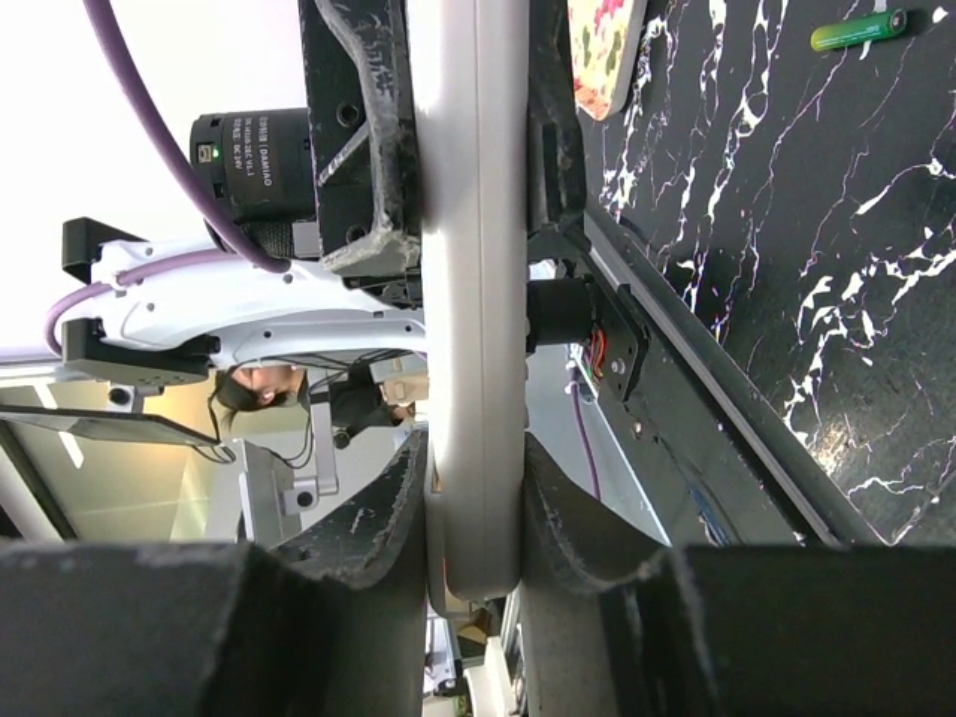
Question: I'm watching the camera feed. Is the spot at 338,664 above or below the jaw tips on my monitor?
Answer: Below.

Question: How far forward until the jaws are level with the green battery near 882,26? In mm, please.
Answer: Approx. 180 mm.

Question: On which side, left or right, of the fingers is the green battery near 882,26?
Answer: Right.

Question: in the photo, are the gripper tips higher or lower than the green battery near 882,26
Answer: Lower.

